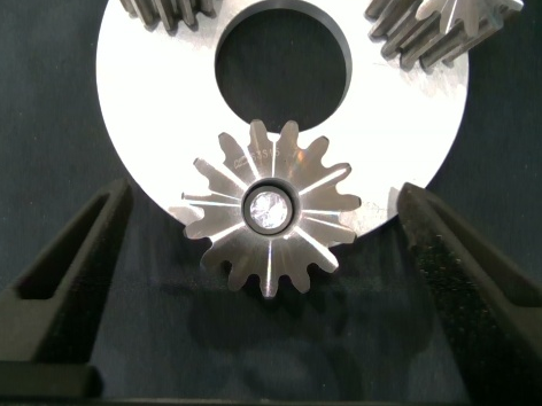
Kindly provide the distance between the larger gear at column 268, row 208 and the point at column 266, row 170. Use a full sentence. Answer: A straight line from the larger gear at column 268, row 208 to the point at column 266, row 170 would be 1.1 cm long.
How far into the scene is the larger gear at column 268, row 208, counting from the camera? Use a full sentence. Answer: Along the camera's viewing axis, the larger gear at column 268, row 208 is 10.6 cm out.
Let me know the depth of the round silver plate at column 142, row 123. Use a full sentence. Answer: From where the picture was taken, the round silver plate at column 142, row 123 is about 13.4 cm away.
